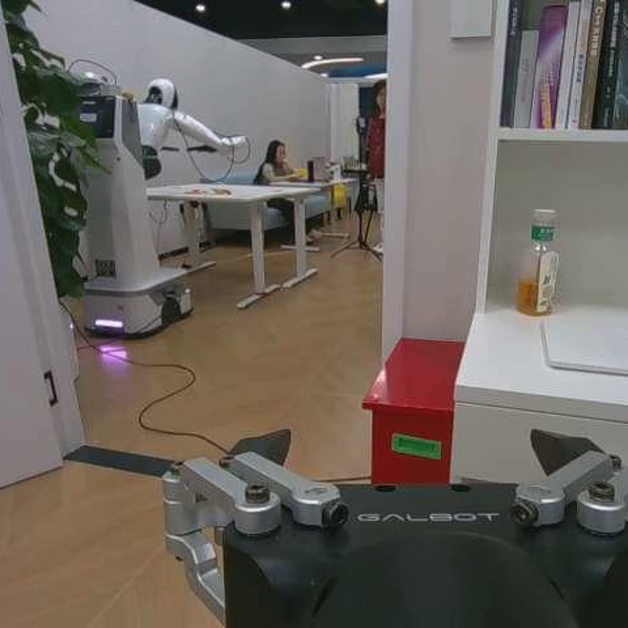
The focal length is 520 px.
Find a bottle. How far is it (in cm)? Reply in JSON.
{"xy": [538, 268], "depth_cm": 96.7}
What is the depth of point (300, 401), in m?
2.229
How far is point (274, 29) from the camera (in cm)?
597.0
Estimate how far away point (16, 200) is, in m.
1.529
